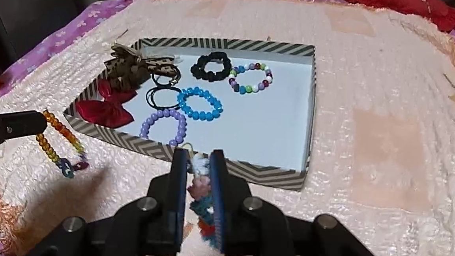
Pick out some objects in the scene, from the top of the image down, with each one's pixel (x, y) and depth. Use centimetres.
- brown bow hair tie: [128, 69], 38.3 cm
- black hair tie: [197, 70], 38.2 cm
- red bow: [109, 112], 33.5 cm
- striped shallow box: [276, 176], 20.3 cm

